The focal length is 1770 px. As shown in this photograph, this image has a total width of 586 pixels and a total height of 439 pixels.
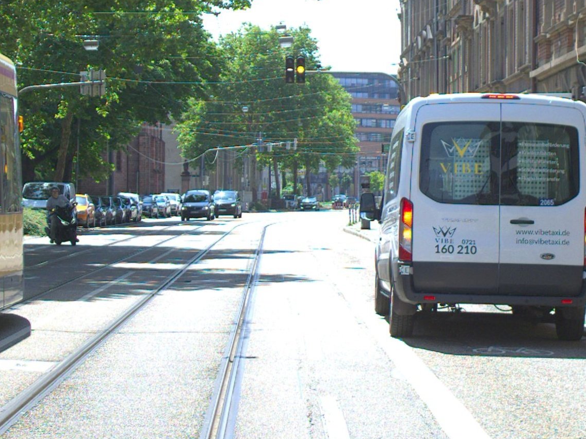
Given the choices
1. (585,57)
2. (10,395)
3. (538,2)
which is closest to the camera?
(10,395)

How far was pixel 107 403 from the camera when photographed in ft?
42.3

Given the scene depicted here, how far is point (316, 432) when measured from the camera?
37.2 ft

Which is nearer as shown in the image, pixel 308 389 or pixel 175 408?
pixel 175 408

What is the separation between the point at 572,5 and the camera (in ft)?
129

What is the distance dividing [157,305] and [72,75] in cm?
4668

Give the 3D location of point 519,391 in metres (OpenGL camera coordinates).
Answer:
(1.76, -1.33, -13.83)

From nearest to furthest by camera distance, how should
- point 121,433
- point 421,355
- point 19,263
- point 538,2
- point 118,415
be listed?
1. point 121,433
2. point 118,415
3. point 421,355
4. point 19,263
5. point 538,2

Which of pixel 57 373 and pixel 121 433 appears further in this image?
pixel 57 373

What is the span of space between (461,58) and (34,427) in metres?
52.6

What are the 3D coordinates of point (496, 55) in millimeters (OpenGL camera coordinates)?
(6191, 4973, -53940)

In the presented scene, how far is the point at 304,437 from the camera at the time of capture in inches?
437

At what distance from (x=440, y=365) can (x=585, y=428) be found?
13.5ft

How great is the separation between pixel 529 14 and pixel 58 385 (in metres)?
34.2

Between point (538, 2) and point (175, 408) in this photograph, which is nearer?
point (175, 408)

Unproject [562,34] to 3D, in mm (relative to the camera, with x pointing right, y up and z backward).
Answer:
(6189, 4218, -40736)

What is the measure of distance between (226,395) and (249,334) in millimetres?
5983

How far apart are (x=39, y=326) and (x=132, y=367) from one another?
436 cm

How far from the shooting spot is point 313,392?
44.4 feet

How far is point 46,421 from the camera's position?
1184 centimetres

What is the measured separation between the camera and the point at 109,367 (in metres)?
15.5

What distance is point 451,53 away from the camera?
69594 mm

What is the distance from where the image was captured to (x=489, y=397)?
13.4m
